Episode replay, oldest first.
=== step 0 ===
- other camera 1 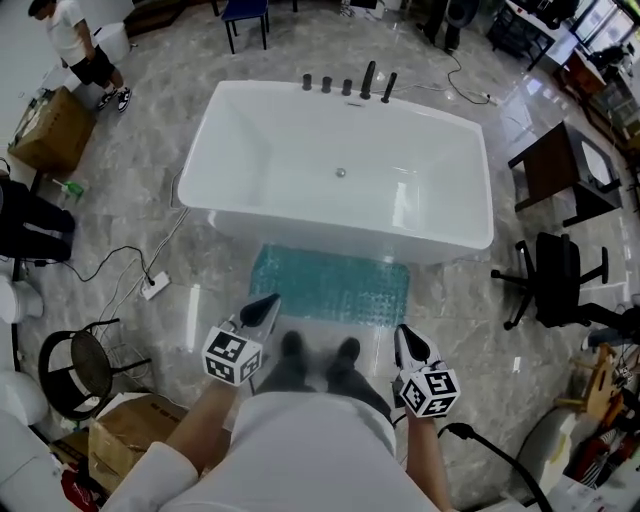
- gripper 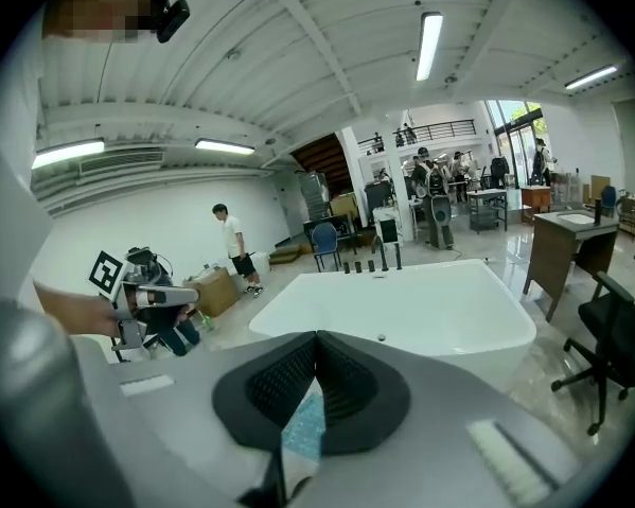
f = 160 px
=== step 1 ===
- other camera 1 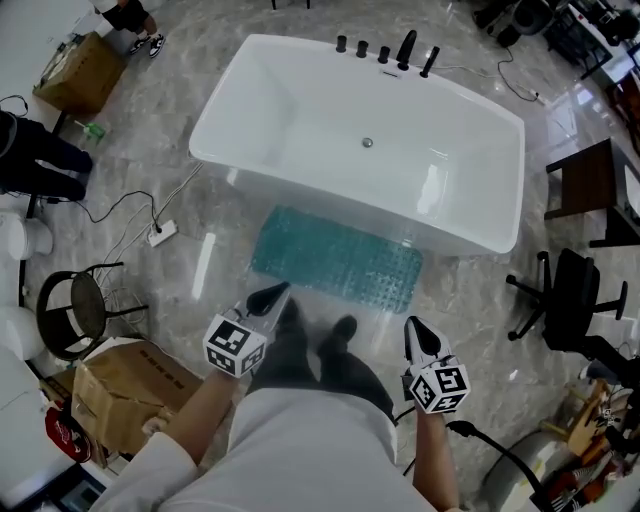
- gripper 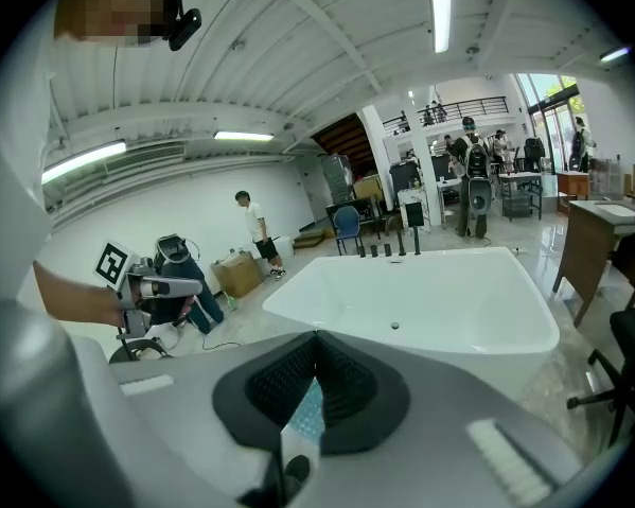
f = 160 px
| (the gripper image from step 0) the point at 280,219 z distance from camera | 5.09 metres |
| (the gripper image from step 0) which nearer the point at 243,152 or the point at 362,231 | The point at 243,152 |
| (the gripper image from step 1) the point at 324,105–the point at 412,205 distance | 2.55 metres |
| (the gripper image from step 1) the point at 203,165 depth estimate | 2.35 metres |
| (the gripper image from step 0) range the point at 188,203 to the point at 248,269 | 1.95 metres |
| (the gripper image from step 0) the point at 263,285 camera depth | 3.00 metres |
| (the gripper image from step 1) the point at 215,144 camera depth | 2.47 metres |
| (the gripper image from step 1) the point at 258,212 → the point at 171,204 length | 1.78 metres |
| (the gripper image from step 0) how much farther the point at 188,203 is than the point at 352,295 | 1.42 metres |
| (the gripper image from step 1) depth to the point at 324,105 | 2.48 metres |
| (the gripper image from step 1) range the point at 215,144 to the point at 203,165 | 0.55 metres |
